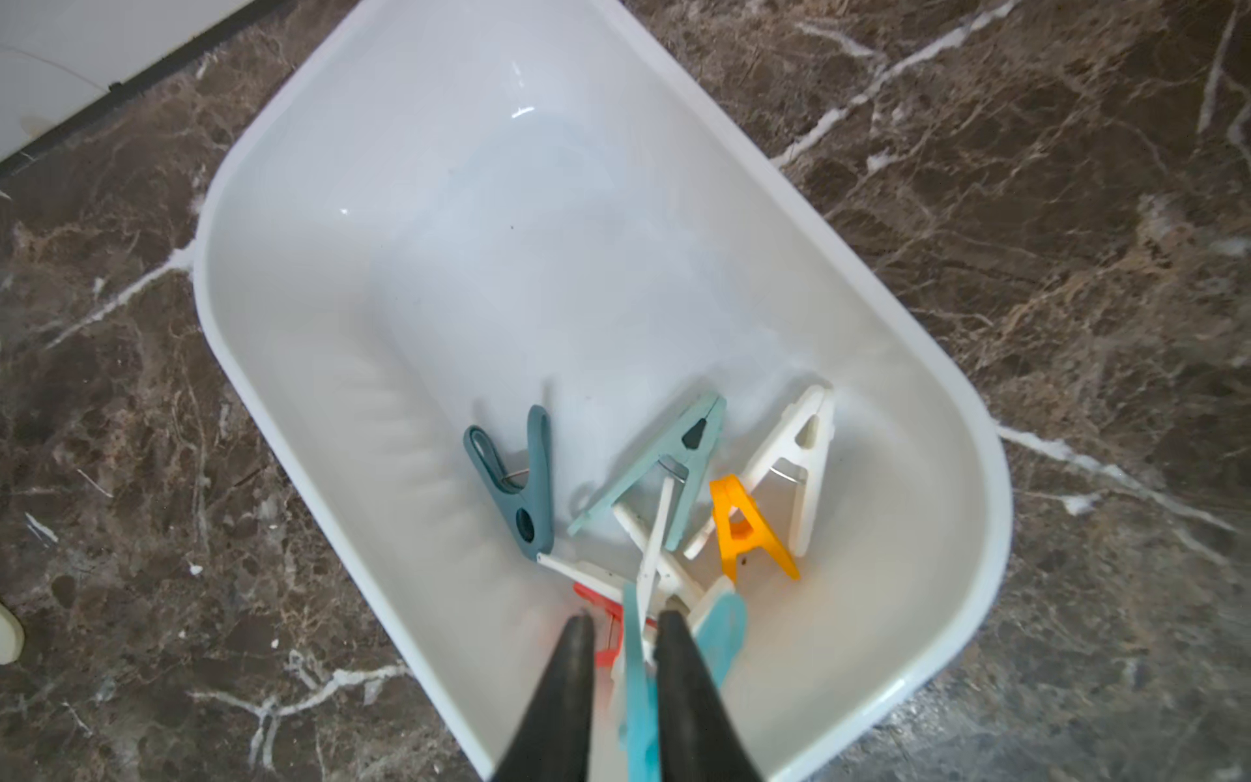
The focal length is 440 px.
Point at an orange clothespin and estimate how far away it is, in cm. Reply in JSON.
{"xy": [745, 535], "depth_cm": 15.8}
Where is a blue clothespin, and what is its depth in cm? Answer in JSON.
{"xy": [523, 503], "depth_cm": 17.6}
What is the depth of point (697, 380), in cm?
18.2
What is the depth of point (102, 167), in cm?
24.3
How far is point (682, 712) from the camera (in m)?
0.07
